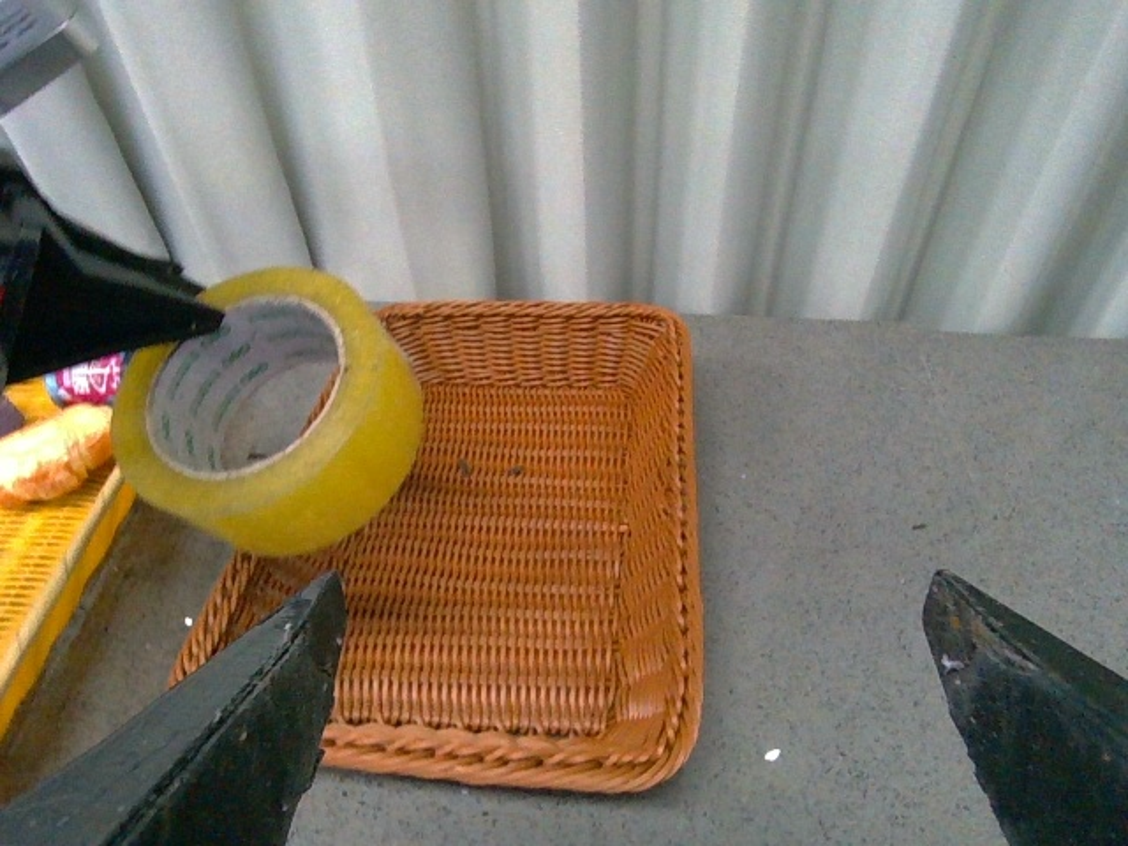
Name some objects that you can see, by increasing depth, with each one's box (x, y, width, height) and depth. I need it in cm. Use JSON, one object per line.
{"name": "brown wicker basket", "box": [173, 303, 530, 490], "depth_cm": 40.4}
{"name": "yellow plastic crate", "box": [0, 381, 134, 356], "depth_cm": 45.6}

